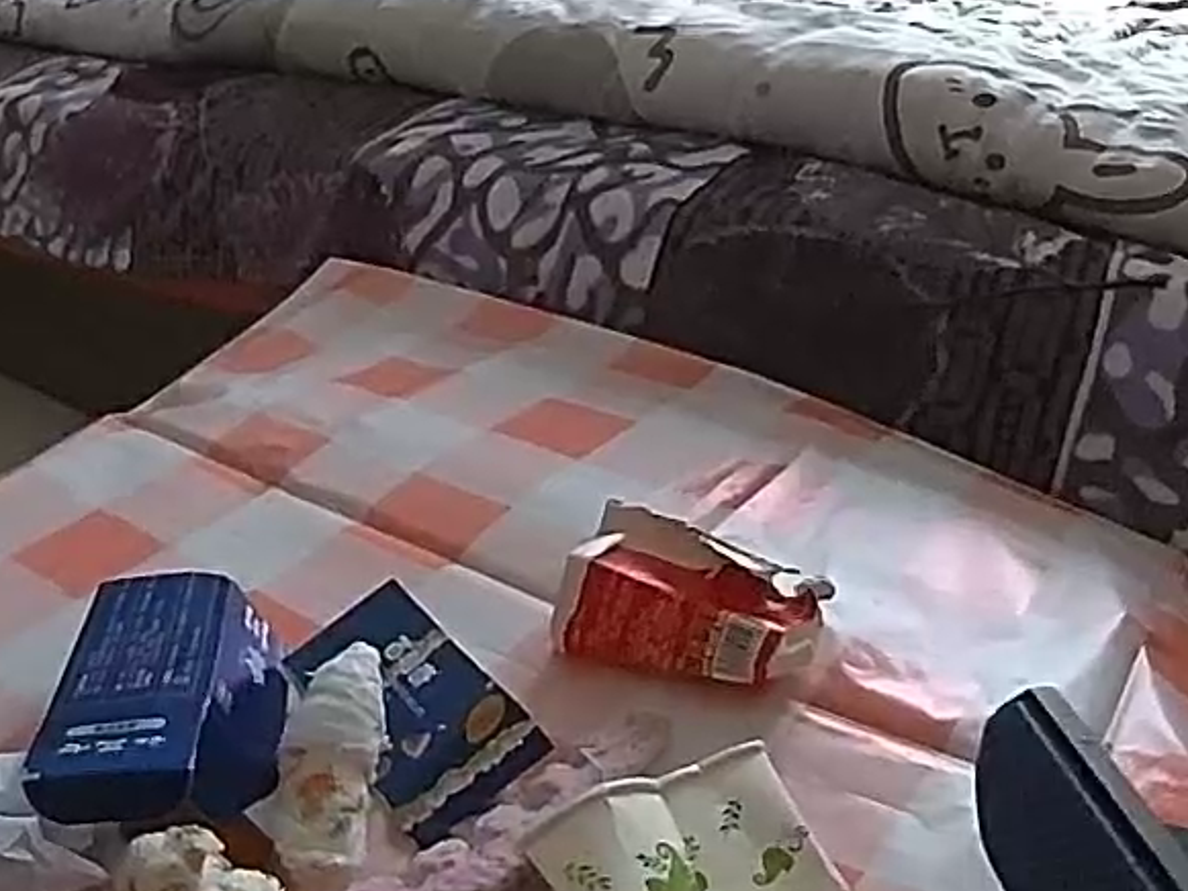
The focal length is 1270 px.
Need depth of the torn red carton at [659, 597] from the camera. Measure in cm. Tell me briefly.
The camera is separated from the torn red carton at [659, 597] by 45.7 cm.

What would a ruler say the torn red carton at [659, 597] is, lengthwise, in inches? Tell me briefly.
From one end to the other, the torn red carton at [659, 597] is roughly 3.9 in.

